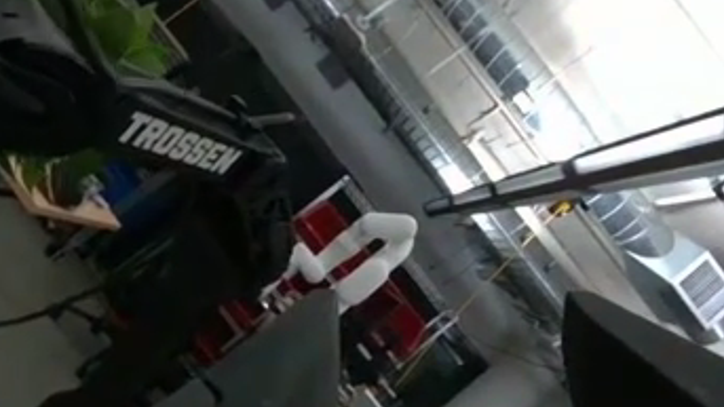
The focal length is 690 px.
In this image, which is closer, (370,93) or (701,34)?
(701,34)

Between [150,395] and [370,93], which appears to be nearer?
[150,395]

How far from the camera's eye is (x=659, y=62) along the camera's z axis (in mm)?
3003

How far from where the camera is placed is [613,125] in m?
3.60

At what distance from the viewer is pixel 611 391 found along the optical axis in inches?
3.33

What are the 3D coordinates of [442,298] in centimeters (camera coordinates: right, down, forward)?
(58.3, 68.6, 490.5)

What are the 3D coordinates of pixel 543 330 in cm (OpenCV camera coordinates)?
(133.9, 93.3, 496.3)

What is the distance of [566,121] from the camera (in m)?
3.75

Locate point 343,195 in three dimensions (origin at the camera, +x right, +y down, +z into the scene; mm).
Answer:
(-129, -58, 4920)

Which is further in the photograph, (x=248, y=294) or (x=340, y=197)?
(x=340, y=197)

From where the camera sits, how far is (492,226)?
16.484 feet

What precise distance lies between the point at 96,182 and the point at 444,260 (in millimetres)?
3038

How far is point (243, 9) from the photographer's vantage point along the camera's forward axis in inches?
195.12

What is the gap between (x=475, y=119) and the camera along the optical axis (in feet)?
14.92

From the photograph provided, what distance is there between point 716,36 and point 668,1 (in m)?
0.24

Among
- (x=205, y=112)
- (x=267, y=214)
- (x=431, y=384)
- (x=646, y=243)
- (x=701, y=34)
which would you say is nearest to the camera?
(x=205, y=112)

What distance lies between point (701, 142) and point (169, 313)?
1.81 metres

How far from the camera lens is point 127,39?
14.25 inches

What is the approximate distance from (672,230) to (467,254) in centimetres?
167.9

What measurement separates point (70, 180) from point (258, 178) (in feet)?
6.15

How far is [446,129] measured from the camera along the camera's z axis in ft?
15.48

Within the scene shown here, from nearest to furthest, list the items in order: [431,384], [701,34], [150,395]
[150,395], [701,34], [431,384]

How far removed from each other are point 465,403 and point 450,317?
0.61 m
